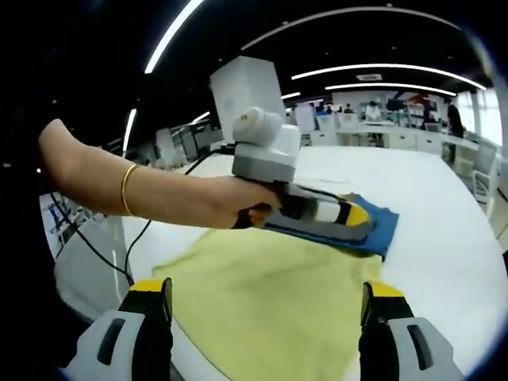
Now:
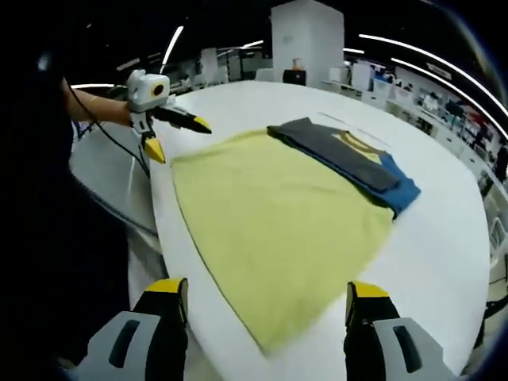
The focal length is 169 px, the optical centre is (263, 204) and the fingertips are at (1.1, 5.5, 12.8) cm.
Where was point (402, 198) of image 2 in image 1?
[384, 235]
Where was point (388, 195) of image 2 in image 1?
[370, 241]
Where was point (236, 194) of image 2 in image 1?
[225, 297]
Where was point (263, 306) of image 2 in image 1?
out of view
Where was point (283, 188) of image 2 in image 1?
[268, 278]
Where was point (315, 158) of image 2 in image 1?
[288, 233]
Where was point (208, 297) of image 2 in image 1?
out of view
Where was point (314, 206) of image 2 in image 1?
[302, 287]
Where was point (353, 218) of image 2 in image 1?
[342, 283]
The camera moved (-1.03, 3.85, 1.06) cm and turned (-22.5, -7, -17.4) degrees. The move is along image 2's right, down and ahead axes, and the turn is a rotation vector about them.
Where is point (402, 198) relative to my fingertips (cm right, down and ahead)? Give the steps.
Same point in image 1: (384, 235)
Lens distortion: too large to triangulate
Depth ≈ 20.7 cm
Right of the camera ≈ 22.9 cm
Down from the camera ≈ -0.9 cm
From the fingertips = (right, down, depth) - fingertips = (22.9, -0.9, 20.7) - (1.1, 5.5, 12.8) = (21.8, -6.4, 7.9) cm
Between the fingers? no
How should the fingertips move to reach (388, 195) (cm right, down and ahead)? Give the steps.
Same point in image 1: (370, 241)
Lens distortion: too large to triangulate
Depth ≈ 21.1 cm
Right of the camera ≈ 19.6 cm
Down from the camera ≈ -1.4 cm
From the fingertips = (right, down, depth) - fingertips = (19.6, -1.4, 21.1) - (1.1, 5.5, 12.8) = (18.5, -6.9, 8.3) cm
Between the fingers? no
